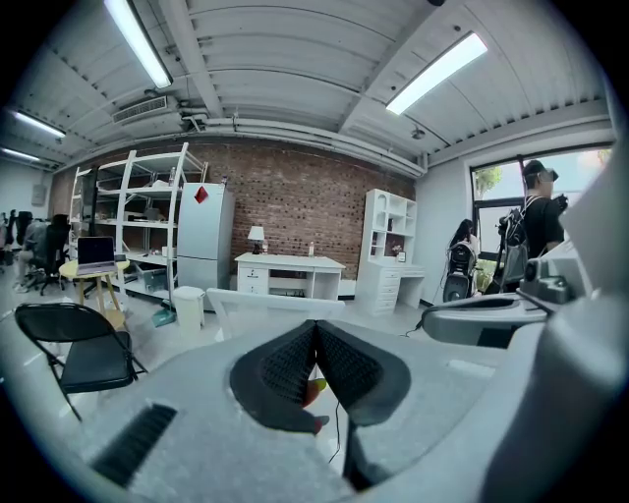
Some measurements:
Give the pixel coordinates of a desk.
<289, 263>

